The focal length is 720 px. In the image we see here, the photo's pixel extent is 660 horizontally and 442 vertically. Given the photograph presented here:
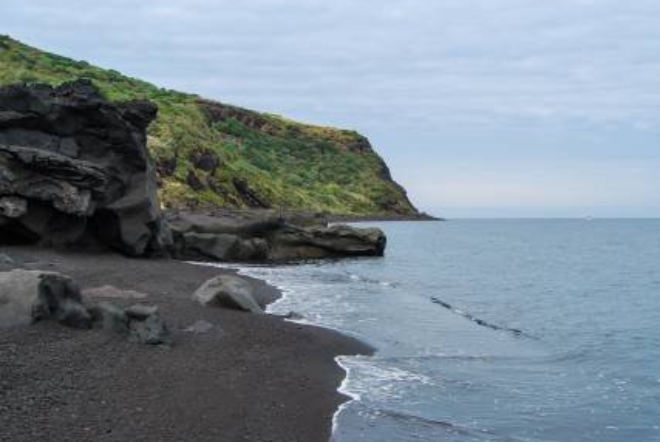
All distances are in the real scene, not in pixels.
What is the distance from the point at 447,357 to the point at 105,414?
9933 mm

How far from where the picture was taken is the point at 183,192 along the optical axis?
71113 millimetres

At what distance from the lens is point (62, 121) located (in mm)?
33070

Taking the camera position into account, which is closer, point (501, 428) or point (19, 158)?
point (501, 428)

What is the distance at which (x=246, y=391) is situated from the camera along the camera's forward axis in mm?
11849

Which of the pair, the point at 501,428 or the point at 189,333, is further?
the point at 189,333

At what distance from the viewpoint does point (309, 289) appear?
30470mm

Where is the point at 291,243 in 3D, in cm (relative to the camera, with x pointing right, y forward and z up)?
(-260, 4881, -151)

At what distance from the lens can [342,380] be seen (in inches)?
562

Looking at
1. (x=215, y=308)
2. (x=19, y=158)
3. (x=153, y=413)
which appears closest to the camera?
(x=153, y=413)

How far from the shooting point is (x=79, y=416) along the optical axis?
363 inches

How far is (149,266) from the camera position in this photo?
97.6ft

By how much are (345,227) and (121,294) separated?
117 ft

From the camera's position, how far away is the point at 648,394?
1467 cm

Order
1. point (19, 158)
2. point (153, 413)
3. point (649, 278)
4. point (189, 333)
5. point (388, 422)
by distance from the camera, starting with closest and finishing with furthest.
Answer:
point (153, 413)
point (388, 422)
point (189, 333)
point (19, 158)
point (649, 278)

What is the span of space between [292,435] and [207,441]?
1.41m

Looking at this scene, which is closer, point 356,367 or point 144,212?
point 356,367

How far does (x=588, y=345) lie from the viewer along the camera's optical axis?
68.3 ft

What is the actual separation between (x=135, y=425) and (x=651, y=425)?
8623 mm

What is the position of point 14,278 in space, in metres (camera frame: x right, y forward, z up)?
(-5.86, 13.60, -1.07)

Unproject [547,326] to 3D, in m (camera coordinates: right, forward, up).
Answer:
(7.46, 24.59, -3.62)

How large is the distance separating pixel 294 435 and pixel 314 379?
3.67m

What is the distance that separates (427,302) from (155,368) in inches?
733
